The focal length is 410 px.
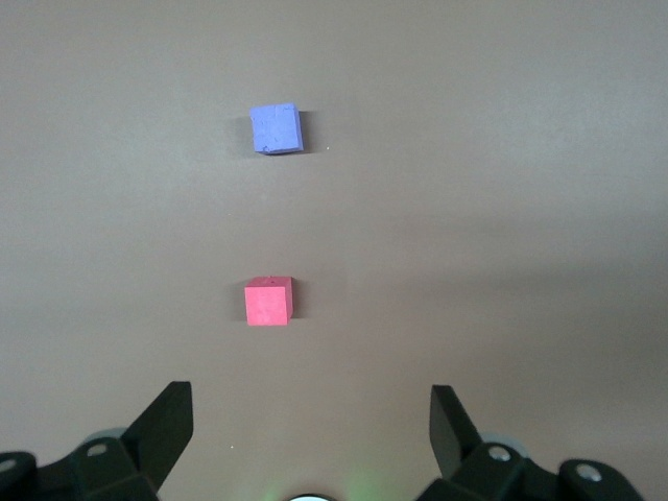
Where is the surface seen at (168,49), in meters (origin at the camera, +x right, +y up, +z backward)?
(-0.246, 0.300, -0.585)

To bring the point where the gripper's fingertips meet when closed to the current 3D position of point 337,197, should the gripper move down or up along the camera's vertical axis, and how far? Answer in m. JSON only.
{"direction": "up", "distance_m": 0.149}

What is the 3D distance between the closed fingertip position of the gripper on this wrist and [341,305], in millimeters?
485

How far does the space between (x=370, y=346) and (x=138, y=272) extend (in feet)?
1.288

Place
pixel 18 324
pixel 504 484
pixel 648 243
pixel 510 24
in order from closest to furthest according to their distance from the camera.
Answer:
1. pixel 504 484
2. pixel 510 24
3. pixel 648 243
4. pixel 18 324

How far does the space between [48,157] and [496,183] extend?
0.687m

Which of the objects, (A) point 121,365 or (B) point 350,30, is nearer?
(B) point 350,30

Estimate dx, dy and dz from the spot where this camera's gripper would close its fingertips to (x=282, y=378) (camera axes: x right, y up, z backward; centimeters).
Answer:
(-8.1, -14.4, -51.0)

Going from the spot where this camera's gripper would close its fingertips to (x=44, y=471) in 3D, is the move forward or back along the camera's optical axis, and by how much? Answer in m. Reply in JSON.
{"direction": "back", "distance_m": 0.061}

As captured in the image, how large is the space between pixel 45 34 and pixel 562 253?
838mm

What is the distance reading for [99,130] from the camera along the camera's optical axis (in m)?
0.609

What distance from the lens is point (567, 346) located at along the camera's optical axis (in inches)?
25.59

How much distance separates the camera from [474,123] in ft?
1.944

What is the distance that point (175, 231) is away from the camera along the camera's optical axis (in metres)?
0.635

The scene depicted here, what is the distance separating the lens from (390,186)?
0.613 m

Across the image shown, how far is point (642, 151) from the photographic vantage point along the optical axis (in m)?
0.593

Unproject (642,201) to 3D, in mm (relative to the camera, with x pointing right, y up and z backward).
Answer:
(461, 80, -606)

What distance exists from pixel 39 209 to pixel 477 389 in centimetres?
76.5

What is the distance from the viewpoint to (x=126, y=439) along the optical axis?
0.115 metres

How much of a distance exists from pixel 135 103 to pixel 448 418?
2.116 feet

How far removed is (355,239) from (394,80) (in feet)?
0.785

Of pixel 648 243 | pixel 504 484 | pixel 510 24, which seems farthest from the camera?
pixel 648 243

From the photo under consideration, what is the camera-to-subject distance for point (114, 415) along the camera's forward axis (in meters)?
0.697

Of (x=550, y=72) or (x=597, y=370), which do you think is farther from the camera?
(x=597, y=370)

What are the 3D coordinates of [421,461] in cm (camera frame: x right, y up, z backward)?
(14.5, -35.8, -69.6)

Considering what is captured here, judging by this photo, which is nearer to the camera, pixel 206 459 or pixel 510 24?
pixel 510 24

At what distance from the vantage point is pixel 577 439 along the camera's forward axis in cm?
67.9
